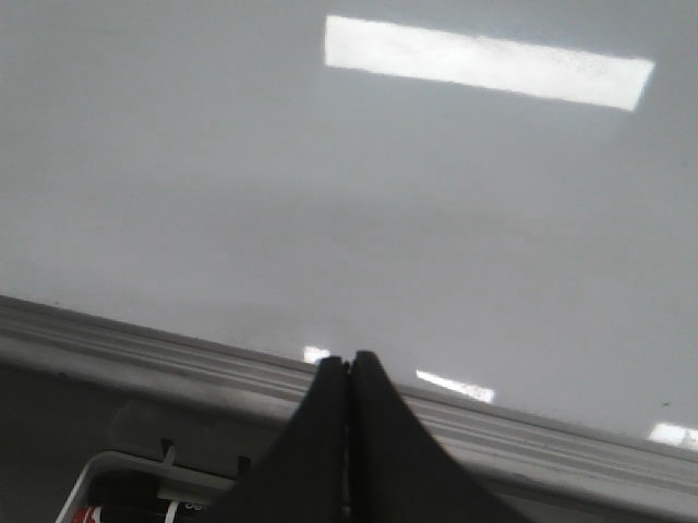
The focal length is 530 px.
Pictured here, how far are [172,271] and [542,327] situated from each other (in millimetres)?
116

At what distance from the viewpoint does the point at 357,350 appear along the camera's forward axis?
0.535 feet

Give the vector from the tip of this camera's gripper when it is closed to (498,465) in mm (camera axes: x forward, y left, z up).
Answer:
(28, -39, -27)

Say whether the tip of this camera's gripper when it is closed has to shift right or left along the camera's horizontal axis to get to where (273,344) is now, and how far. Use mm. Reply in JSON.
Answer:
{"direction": "left", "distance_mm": 25}

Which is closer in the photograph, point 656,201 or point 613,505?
point 613,505

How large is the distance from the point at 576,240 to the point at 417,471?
11.9 centimetres

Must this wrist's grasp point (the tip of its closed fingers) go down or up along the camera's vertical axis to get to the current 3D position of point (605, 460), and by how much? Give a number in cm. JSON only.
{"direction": "down", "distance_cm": 2.6}

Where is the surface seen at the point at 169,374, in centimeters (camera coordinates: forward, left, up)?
(15.7, 5.4, -3.6)

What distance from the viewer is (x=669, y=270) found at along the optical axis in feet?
0.549

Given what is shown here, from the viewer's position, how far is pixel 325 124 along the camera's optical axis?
0.170 m

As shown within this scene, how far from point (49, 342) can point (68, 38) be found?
0.317 ft

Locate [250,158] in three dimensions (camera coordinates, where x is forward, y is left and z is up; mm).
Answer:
(169, 32, 29)

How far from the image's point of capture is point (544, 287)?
6.55 inches

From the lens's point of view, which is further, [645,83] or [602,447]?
[645,83]

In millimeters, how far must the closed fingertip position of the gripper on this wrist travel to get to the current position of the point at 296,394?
44

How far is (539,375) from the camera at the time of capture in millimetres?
163

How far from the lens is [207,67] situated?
171mm

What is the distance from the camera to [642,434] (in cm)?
15.9

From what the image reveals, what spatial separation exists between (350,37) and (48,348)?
0.434 ft

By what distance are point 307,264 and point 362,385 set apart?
0.073 metres

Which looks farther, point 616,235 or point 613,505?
point 616,235

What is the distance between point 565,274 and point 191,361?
4.65 inches

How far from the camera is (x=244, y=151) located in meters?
0.169

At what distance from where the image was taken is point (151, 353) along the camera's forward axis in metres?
0.159

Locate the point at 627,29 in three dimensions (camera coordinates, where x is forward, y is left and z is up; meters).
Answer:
(0.171, -0.087, 0.070)
